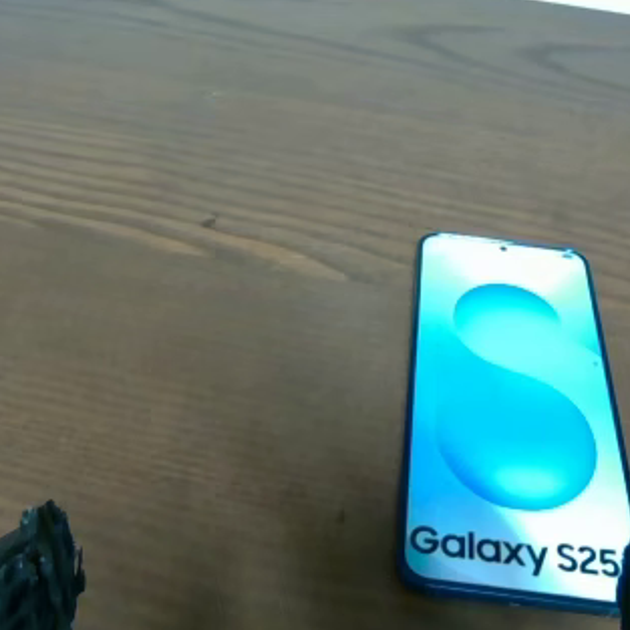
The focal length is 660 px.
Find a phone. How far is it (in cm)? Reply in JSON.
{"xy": [520, 522], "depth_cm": 20.0}
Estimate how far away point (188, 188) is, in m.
0.31
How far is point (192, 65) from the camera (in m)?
0.39
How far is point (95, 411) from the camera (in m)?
0.22
